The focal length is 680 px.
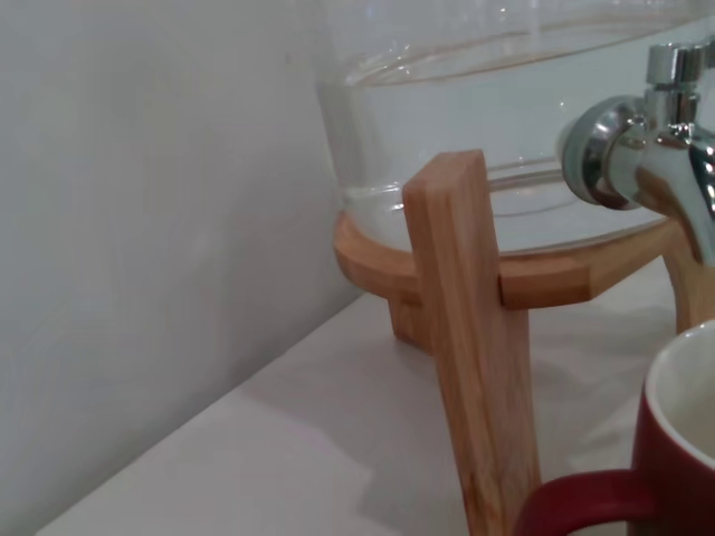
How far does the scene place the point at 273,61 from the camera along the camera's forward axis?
39.2cm

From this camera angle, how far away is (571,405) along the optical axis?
0.31 m

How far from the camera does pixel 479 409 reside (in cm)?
20.7

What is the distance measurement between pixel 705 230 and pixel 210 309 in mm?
270

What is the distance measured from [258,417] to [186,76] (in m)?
0.18

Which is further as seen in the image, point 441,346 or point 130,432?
point 130,432

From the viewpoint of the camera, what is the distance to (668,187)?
0.18 meters

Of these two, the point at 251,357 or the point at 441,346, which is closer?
the point at 441,346

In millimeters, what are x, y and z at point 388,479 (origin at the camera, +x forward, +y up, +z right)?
(291, -89, 16)

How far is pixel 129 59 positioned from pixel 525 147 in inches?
7.95

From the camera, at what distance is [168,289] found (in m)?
0.36

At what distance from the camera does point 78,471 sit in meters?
0.33

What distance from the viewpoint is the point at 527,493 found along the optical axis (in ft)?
0.80

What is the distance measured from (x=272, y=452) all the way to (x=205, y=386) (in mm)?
78

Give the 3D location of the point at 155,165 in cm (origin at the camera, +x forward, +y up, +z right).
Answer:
(34.3, 5.3, -9.7)

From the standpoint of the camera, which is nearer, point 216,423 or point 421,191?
point 421,191

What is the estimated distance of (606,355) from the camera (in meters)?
0.34

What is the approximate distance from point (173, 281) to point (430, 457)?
161 mm

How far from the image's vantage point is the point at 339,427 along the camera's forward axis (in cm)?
33.2

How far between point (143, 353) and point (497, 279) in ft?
0.69

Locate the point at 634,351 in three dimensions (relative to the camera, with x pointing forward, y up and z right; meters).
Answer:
(0.339, -0.040, 0.140)
